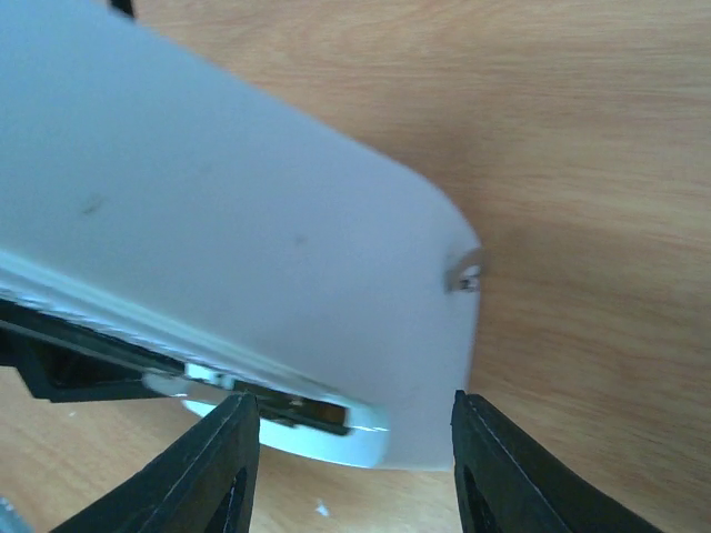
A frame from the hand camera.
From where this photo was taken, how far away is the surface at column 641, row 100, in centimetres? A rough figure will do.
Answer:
Roughly 18 centimetres.
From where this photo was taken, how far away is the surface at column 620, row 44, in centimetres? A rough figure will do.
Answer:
Roughly 19 centimetres.
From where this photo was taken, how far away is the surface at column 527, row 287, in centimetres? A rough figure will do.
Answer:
Roughly 18 centimetres.
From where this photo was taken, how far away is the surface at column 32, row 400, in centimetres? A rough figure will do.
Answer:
Roughly 29 centimetres.
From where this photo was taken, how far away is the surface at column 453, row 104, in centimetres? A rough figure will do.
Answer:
Roughly 22 centimetres.
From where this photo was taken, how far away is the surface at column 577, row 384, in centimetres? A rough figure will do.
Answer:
Roughly 16 centimetres.
